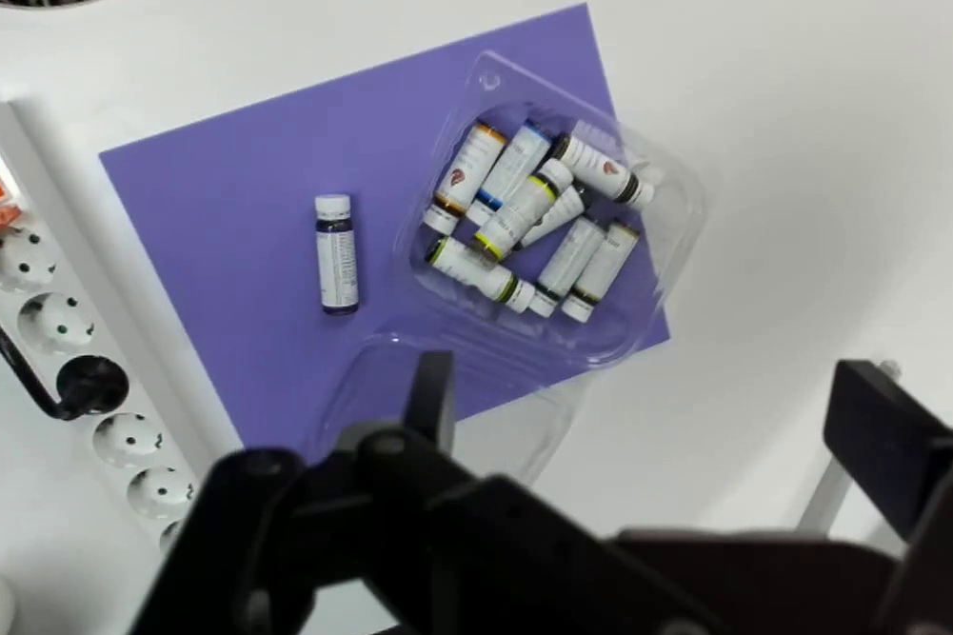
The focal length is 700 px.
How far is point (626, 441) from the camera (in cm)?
57.4
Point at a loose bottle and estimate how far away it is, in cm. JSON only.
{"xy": [336, 255], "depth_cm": 45.0}
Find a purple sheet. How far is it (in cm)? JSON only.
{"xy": [233, 201], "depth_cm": 45.0}
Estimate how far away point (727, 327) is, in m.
0.565
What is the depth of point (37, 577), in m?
0.491
